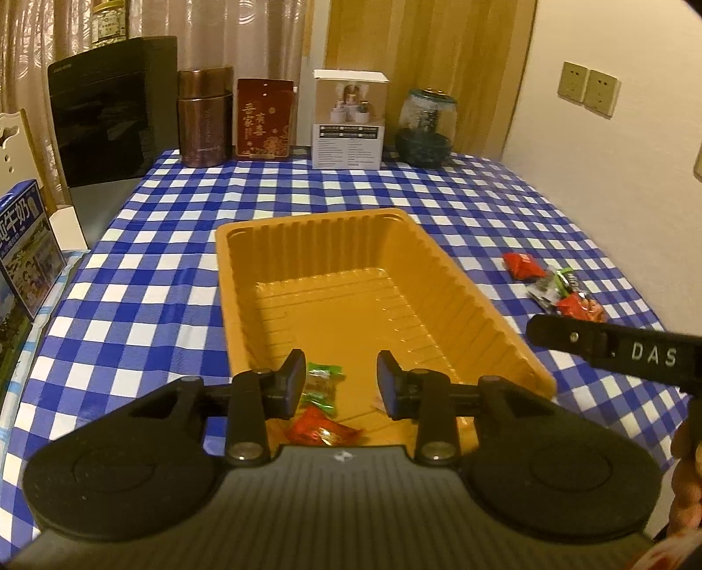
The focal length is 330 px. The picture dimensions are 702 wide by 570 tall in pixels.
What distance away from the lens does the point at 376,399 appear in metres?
0.257

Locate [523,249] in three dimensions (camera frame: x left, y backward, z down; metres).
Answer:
(-0.290, -0.463, -0.044)

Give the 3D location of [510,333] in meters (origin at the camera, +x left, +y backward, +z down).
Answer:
(-0.137, -0.239, 0.045)

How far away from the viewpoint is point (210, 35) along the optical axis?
1.083 meters

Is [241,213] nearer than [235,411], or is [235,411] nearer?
[235,411]

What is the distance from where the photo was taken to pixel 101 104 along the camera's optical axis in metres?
0.566

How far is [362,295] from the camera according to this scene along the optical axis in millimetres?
352

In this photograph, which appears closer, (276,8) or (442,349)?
(442,349)

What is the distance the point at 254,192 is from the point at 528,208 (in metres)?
0.534

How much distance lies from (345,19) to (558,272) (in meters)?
0.617

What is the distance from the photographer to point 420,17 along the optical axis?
1.742 ft

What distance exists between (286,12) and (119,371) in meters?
1.492

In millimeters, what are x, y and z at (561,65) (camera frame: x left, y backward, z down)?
(-506, -503, -485)

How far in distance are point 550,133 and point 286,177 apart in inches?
24.13

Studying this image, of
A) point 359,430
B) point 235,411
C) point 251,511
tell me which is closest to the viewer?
point 251,511

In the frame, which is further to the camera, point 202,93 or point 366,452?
point 202,93

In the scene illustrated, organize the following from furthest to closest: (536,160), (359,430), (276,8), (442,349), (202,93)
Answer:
1. (276,8)
2. (536,160)
3. (202,93)
4. (442,349)
5. (359,430)

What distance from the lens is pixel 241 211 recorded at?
0.460 m

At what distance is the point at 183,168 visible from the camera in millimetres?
560

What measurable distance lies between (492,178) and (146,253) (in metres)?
0.709

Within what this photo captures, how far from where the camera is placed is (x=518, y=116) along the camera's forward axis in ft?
2.283

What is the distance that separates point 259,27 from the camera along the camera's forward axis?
3.588ft

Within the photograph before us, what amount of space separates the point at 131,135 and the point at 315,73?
1.637 ft
